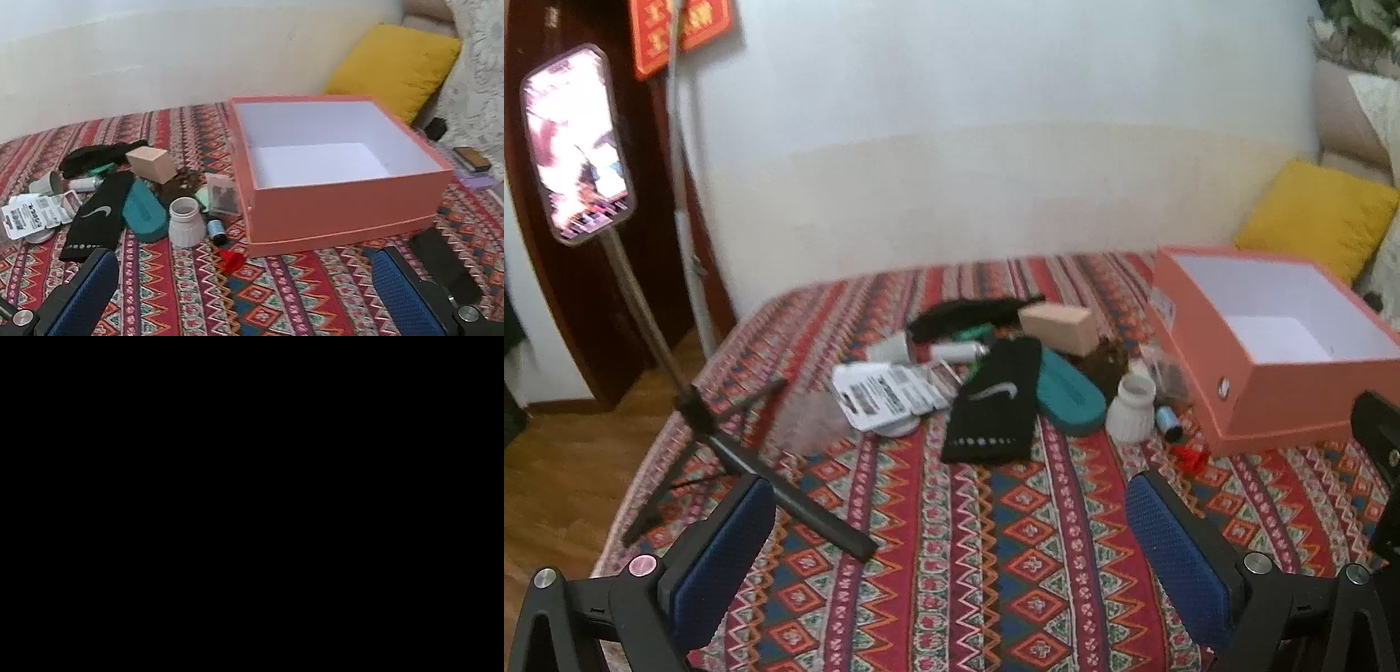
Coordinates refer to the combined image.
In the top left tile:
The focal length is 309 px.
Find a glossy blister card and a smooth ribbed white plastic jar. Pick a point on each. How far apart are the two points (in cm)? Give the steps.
Glossy blister card: at (33, 215), depth: about 45.2 cm
Smooth ribbed white plastic jar: at (185, 222), depth: about 43.8 cm
Offset in the image plane: about 29.4 cm
Depth offset = 45.2 - 43.8 = 1.4 cm
Straight-line distance = sqrt(offset in the image plane^2 + depth offset^2) = sqrt(29.4^2 + 1.4^2) = 29.4 cm
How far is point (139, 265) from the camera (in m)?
0.42
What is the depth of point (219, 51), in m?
0.91
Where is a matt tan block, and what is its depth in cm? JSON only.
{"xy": [152, 162], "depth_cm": 52.8}
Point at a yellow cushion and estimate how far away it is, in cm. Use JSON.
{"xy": [393, 69], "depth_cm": 79.9}
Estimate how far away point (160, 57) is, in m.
0.87
